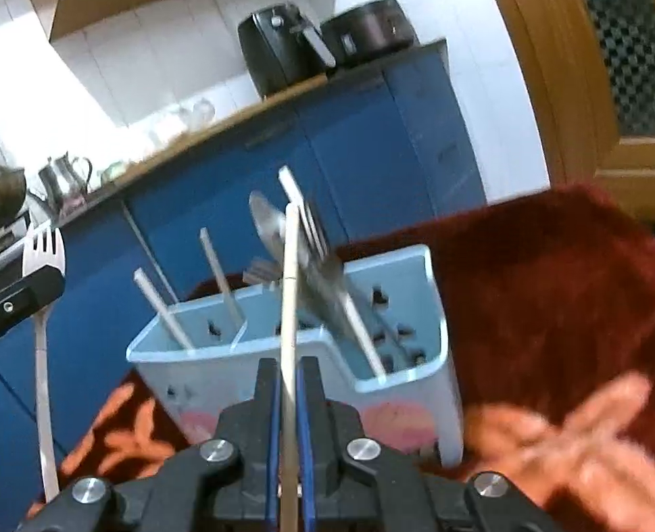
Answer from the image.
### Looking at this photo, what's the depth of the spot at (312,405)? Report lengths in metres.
0.096 m.

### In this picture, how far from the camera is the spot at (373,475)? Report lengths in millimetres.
73 mm.

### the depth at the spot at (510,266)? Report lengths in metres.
0.352 m.

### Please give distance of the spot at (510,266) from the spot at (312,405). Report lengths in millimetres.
309 mm.

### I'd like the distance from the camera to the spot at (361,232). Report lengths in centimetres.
112.0 cm.

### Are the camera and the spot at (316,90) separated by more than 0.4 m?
Yes.

